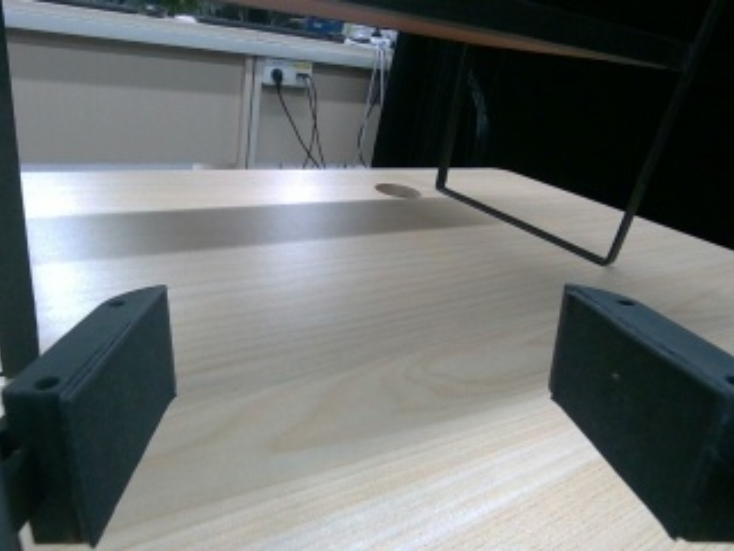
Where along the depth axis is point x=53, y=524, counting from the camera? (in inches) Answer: Its depth is about 2.5in.
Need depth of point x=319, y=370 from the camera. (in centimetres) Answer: Point x=319, y=370 sits about 21.9cm away.
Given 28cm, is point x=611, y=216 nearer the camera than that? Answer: No
